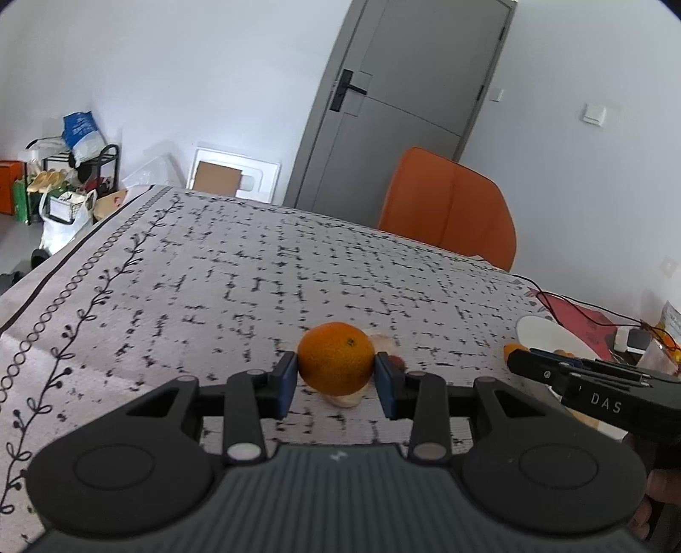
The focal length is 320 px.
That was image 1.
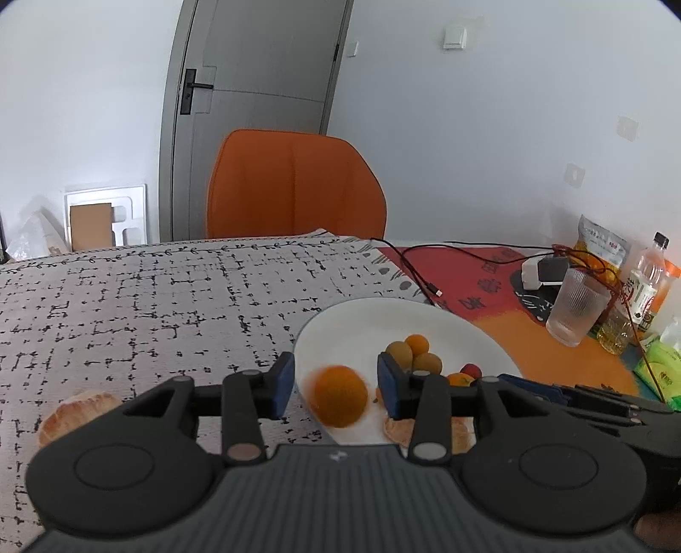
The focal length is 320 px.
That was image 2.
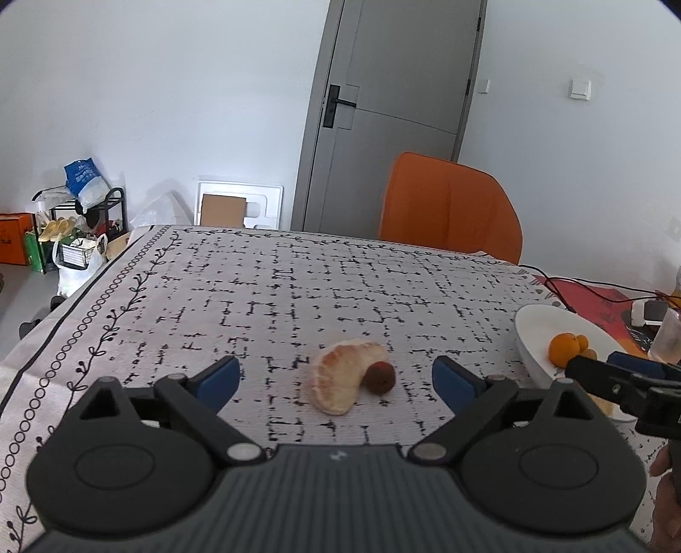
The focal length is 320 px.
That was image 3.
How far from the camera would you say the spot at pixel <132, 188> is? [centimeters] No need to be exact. 147 centimetres
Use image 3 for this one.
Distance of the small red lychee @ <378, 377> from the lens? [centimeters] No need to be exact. 23 centimetres
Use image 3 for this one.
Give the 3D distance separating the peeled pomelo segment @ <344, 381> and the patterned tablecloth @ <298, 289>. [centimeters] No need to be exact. 15 centimetres
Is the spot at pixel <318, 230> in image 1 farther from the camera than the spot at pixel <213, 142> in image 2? no
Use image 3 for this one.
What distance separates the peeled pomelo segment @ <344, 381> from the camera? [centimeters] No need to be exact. 23 centimetres
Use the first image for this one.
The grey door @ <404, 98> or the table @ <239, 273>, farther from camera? the grey door
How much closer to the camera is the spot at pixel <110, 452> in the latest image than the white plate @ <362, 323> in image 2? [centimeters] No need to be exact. 25 centimetres
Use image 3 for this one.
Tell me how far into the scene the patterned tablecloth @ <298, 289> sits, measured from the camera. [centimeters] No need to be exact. 35 centimetres
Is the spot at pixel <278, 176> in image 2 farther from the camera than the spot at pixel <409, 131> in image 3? no
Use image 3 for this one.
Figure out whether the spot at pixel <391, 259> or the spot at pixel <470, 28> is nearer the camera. the spot at pixel <391, 259>
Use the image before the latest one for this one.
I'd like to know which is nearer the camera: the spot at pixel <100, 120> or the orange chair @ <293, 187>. the orange chair @ <293, 187>
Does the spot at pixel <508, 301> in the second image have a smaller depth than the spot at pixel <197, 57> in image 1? yes
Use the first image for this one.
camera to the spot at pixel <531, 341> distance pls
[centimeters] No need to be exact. 33 centimetres
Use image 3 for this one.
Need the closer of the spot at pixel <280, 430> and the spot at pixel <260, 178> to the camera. the spot at pixel <280, 430>
